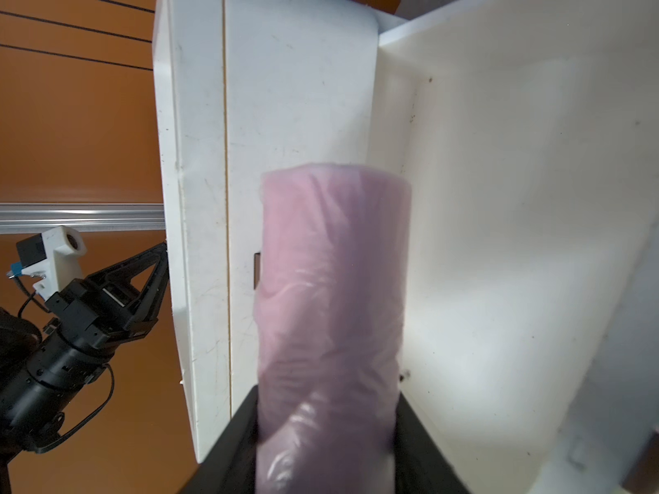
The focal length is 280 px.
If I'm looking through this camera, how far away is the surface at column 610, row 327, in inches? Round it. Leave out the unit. 3
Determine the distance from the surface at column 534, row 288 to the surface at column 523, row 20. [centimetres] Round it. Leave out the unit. 11
